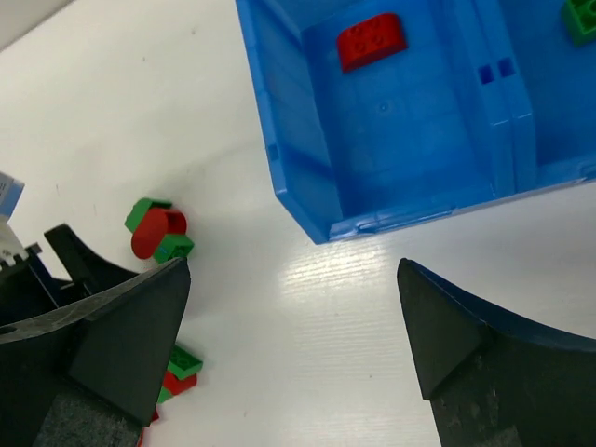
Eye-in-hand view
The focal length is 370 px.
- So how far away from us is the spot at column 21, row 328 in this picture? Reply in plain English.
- The spot at column 21, row 328 is at a depth of 7.8 cm.
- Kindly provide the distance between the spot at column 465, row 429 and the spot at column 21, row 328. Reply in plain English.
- Between the spot at column 465, row 429 and the spot at column 21, row 328, the distance is 10.3 cm.
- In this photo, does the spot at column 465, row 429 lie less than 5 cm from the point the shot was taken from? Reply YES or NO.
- NO
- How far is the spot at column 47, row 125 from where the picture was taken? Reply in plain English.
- Measured from the camera, the spot at column 47, row 125 is 53.8 cm away.
